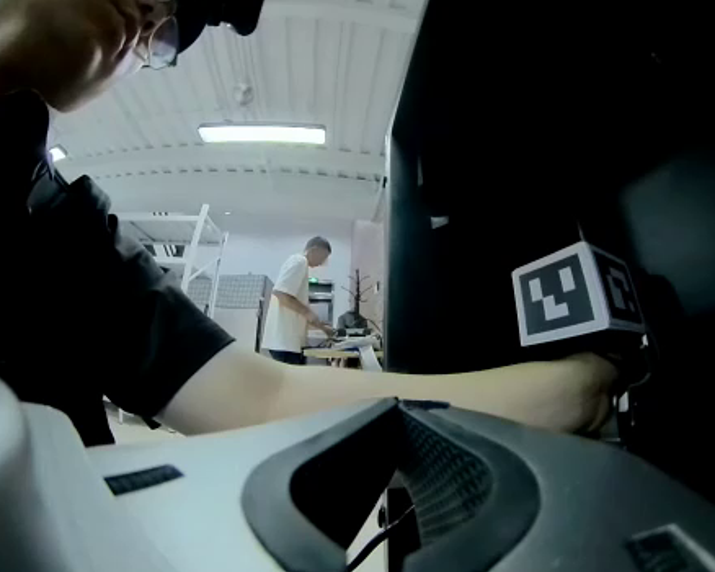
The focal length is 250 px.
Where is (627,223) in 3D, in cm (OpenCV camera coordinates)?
(35.1, -8.3, 20.3)

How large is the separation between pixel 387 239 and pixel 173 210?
375.9cm

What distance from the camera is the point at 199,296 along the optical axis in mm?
2684

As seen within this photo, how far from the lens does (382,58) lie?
1.517 metres

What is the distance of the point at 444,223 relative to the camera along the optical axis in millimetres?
274

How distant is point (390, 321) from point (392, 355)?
34 mm

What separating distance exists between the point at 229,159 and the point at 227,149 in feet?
0.408

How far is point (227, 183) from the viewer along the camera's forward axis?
2831 mm

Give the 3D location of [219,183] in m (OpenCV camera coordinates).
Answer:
(-1.742, -1.238, 2.818)

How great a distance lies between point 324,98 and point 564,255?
2474mm

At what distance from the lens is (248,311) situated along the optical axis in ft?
10.521

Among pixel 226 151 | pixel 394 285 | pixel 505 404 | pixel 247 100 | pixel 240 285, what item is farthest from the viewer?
pixel 240 285

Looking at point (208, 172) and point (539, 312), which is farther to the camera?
point (208, 172)

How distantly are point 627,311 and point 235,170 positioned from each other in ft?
11.470

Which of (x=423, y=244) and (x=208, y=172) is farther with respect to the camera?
(x=208, y=172)

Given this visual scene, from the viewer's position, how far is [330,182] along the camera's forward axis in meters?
2.945

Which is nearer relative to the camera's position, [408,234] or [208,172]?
[408,234]

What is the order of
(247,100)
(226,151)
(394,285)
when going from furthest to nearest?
1. (226,151)
2. (247,100)
3. (394,285)

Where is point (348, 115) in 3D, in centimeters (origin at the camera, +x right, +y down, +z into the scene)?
(-13.1, -161.3, 207.8)

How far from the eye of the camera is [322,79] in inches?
67.94

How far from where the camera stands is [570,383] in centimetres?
12.0

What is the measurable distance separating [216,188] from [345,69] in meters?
2.090

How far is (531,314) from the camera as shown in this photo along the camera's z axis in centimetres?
15.0
